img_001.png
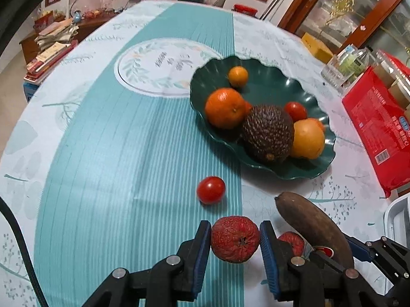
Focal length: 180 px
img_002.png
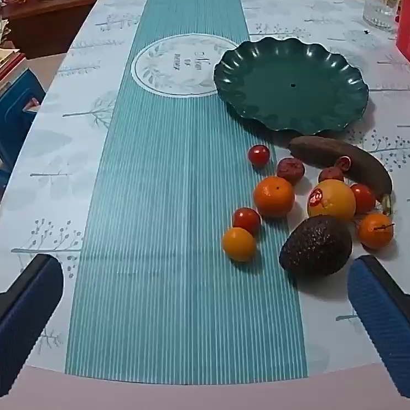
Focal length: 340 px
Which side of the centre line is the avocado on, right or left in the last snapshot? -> right
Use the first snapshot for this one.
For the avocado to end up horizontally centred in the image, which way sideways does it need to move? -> left
